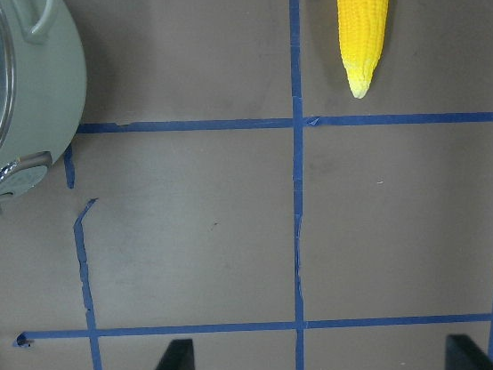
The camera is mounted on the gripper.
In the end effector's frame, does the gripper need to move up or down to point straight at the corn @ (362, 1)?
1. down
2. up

2. up

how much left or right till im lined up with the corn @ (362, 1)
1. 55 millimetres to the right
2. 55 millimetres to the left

1. 55 millimetres to the right

